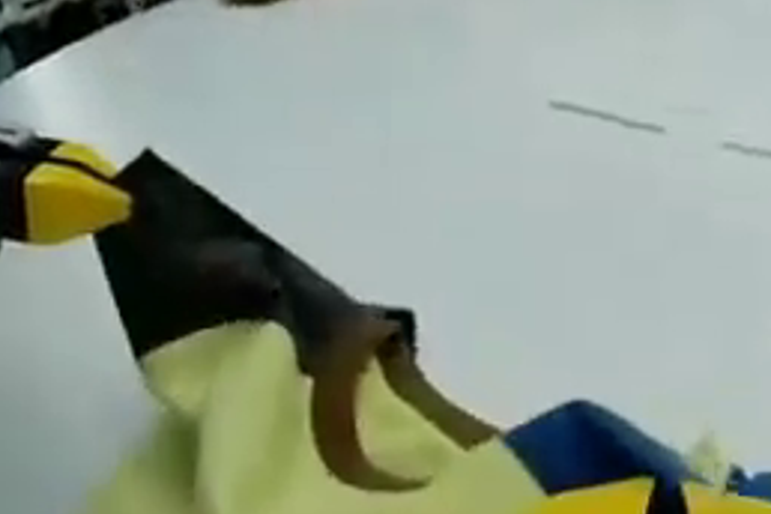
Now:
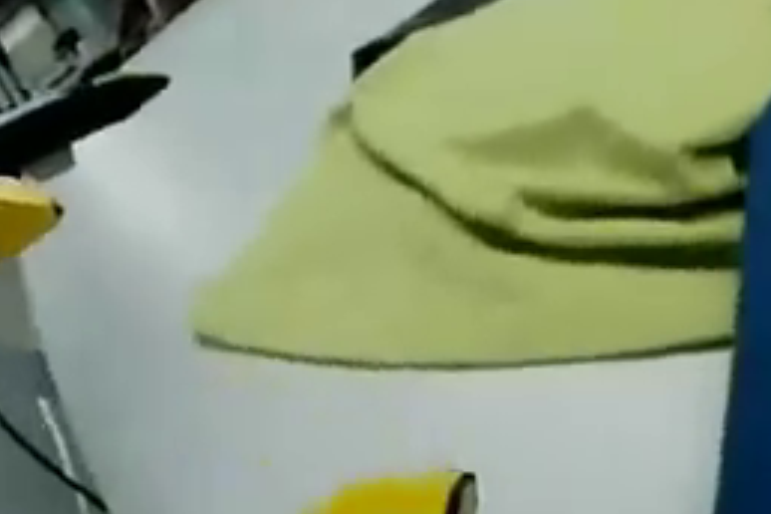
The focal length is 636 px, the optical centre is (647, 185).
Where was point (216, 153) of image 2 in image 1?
hidden
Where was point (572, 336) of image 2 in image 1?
out of view
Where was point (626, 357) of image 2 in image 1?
out of view
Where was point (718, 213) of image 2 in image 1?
out of view
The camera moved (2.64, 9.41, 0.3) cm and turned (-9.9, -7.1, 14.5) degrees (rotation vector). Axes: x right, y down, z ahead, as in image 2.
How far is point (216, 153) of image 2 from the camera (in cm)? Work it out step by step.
Match in image 1: hidden, so can't triangulate
Depth by eye ≈ 41.5 cm
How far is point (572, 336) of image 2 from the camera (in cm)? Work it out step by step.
Match in image 1: out of view, so can't triangulate
Depth by eye ≈ 18.2 cm
